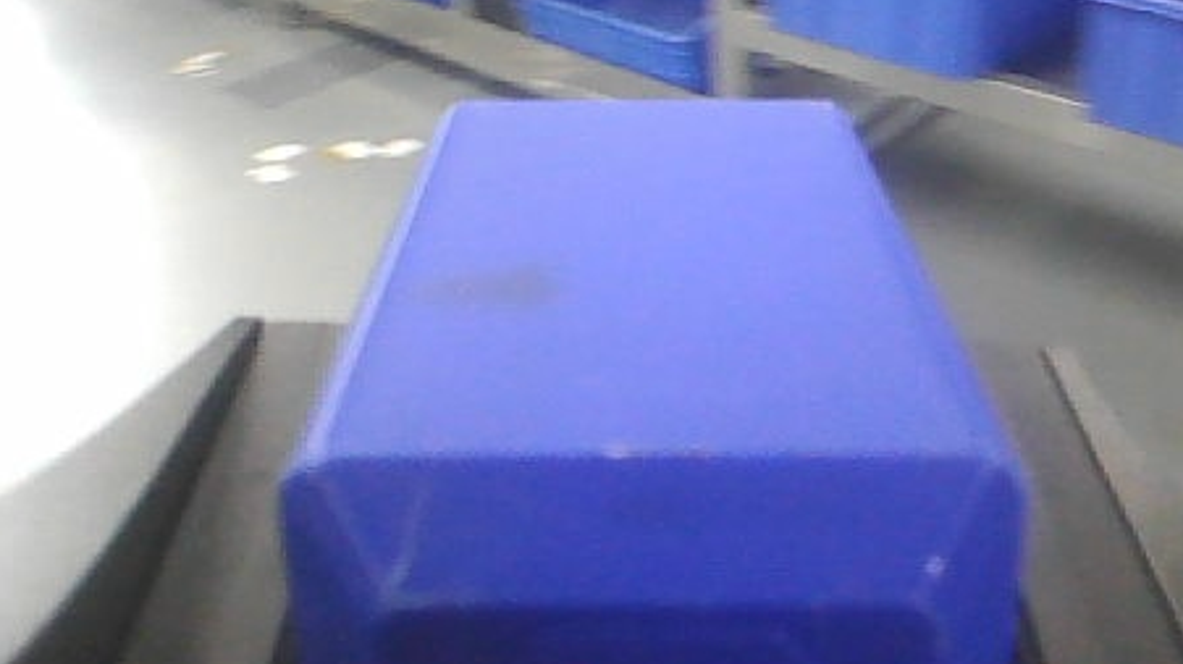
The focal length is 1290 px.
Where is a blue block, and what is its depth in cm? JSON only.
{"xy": [657, 476], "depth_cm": 7.3}
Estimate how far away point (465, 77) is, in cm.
265.0
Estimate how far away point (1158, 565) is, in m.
0.085
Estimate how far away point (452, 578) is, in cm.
7.1
